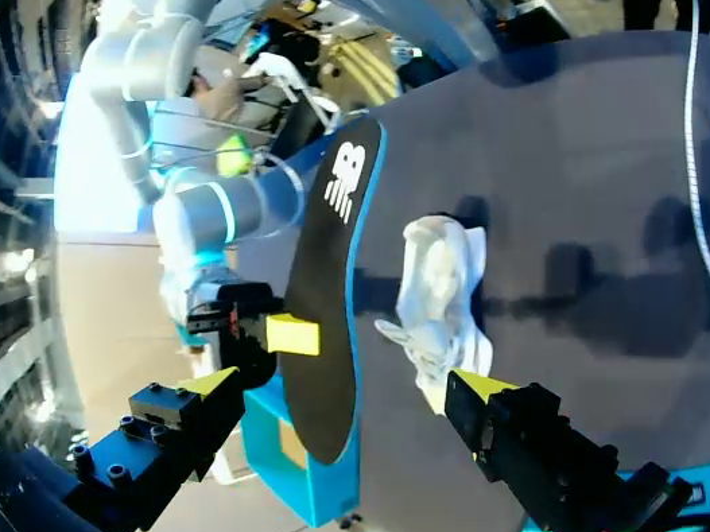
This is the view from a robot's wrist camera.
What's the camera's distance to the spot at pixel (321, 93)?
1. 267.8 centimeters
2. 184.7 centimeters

2

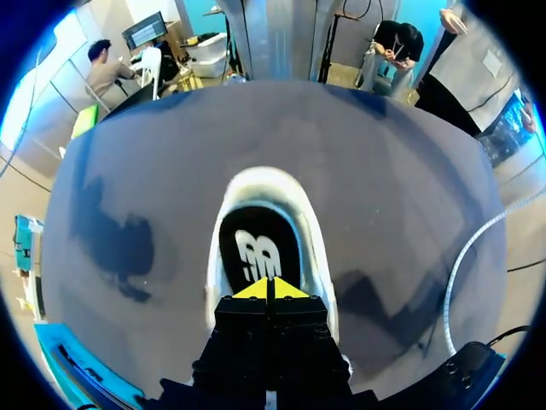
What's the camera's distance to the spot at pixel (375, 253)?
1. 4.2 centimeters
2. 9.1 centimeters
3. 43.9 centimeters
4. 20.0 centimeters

4

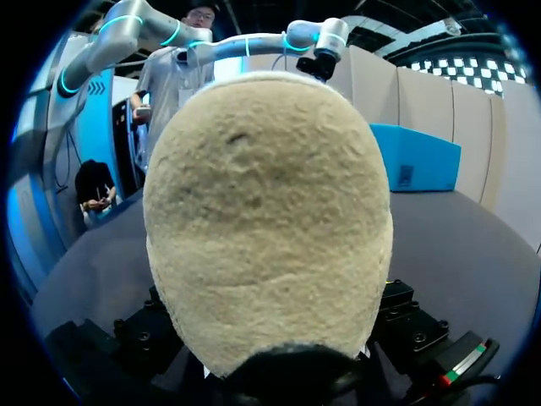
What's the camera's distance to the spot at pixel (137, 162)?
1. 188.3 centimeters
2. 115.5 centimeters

1

